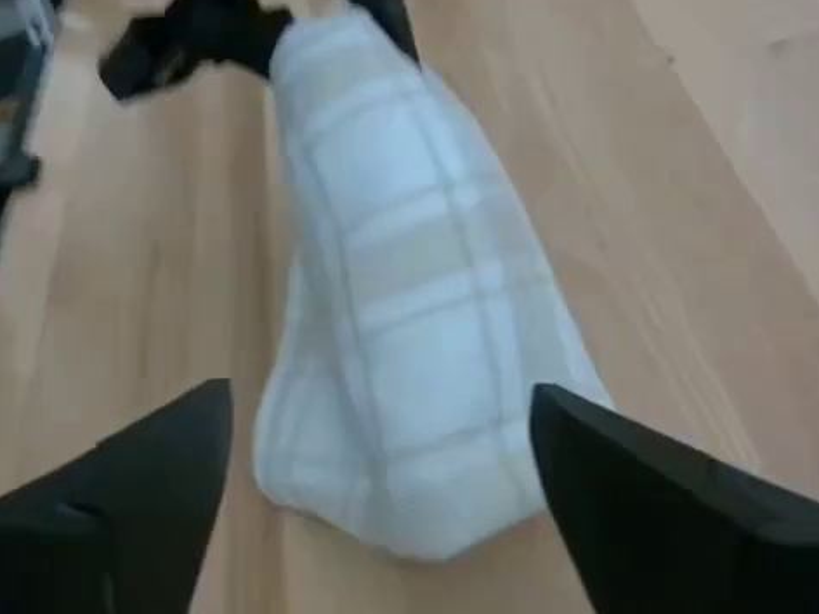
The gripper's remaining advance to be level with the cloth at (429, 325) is 63 mm.
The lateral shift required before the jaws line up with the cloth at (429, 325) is 19 mm right.
